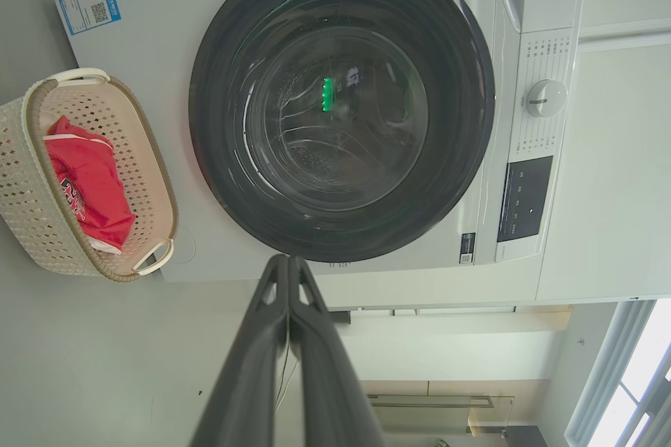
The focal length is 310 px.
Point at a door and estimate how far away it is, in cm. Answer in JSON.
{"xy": [342, 124], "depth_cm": 50.5}
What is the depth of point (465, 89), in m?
0.418
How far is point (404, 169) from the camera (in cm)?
49.5
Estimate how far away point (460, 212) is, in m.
0.538
